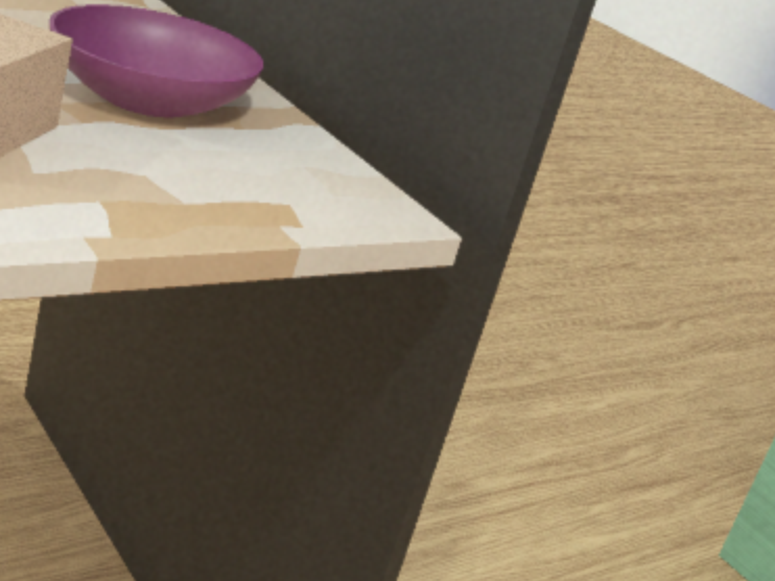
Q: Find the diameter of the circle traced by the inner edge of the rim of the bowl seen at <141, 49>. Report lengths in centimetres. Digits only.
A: 19.4
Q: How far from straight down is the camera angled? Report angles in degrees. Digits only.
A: 64
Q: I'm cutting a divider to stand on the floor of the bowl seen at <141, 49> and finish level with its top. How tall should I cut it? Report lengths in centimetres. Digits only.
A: 5.6
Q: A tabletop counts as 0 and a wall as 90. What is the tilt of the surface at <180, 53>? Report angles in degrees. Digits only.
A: 45
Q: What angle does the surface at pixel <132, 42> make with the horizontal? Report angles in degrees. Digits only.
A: 45
